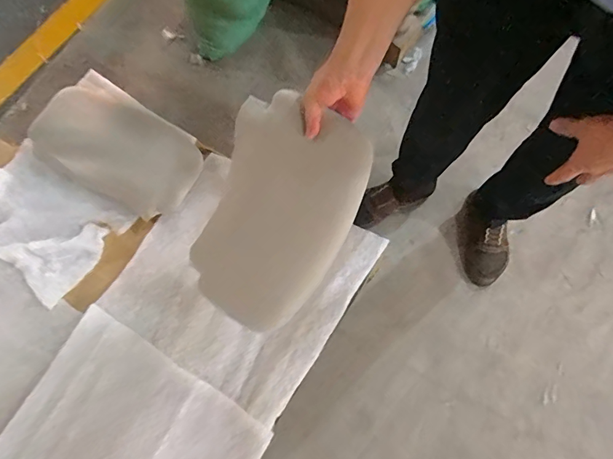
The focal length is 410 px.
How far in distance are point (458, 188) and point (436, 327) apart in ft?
1.307

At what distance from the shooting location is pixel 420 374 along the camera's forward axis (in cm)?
110.4

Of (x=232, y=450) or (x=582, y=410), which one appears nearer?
(x=232, y=450)

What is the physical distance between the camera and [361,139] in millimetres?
665

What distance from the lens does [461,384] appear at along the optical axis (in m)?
1.089

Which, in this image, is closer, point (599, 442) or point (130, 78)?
point (599, 442)

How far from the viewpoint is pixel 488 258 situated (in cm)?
109.5

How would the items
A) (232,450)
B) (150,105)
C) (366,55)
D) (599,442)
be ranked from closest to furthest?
(366,55)
(232,450)
(599,442)
(150,105)

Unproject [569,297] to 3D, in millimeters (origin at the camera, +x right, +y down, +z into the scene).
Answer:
(710, 183, 1120)

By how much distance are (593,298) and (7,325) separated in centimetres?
150.2

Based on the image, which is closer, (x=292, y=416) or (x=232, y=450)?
(x=232, y=450)

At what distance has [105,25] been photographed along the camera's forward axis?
1.368 m

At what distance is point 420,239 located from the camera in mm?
1179

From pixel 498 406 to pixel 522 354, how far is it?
0.489 feet

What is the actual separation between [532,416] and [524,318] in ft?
0.807

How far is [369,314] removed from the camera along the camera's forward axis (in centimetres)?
114.1

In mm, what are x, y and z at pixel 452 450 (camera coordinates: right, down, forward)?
(372, 566, 1047)

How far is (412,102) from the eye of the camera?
1280 mm

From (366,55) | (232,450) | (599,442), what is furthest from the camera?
(599,442)

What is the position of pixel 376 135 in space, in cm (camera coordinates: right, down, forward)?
(21.9, -29.3, 129.7)

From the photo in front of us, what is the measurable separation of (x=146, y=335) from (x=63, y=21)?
3.746ft

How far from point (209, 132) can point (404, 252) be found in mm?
723

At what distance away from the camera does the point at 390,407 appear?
107.8cm
